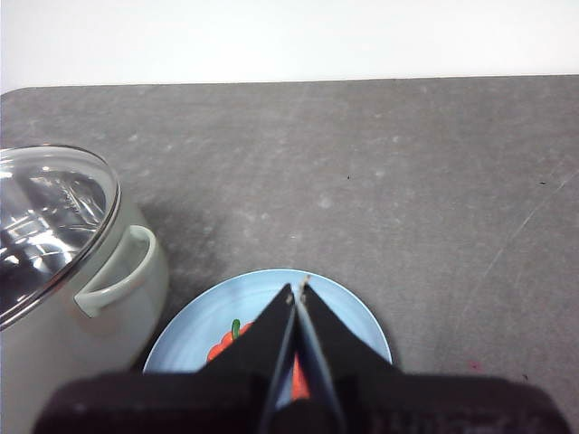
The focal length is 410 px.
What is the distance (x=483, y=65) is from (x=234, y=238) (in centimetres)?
51.8

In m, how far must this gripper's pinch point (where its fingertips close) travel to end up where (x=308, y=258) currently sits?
0.305

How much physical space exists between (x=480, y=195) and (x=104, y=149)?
0.564 m

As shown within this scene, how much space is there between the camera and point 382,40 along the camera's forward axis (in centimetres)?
69.3

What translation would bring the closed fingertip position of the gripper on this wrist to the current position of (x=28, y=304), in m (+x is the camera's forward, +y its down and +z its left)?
(0.121, 0.029, 0.166)

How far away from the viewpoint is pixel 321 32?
0.706 m

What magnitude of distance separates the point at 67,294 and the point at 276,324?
228mm

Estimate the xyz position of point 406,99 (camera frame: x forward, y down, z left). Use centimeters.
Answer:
(66.5, -19.0, -17.9)

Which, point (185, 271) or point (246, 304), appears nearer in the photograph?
point (246, 304)

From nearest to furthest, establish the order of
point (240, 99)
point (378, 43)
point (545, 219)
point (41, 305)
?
1. point (41, 305)
2. point (545, 219)
3. point (378, 43)
4. point (240, 99)

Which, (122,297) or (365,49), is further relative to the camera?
(365,49)

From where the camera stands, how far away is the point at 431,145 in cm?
56.0

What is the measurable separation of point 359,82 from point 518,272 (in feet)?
1.519

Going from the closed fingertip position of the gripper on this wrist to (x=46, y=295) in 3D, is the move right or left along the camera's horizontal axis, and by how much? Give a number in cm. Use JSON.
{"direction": "left", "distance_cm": 16.0}

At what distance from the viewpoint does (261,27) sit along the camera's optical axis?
2.376ft

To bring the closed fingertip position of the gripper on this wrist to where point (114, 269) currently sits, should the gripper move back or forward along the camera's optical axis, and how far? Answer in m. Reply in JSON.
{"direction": "forward", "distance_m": 0.167}

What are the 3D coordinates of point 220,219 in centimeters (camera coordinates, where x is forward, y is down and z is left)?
(50.2, 0.4, 9.4)

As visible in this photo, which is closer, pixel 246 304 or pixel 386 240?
pixel 246 304

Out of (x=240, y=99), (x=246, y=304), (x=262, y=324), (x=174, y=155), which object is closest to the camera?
(x=262, y=324)

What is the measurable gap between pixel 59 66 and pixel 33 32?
0.077 m

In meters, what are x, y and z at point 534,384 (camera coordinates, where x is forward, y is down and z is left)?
(0.314, 0.130, -0.182)

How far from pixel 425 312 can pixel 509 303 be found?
74 mm

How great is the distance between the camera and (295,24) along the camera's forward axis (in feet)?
2.321

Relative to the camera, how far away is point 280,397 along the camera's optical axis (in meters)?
0.094

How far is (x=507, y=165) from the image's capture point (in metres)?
0.508

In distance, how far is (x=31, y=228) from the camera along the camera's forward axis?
1.396ft

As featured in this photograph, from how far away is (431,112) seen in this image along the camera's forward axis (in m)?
0.623
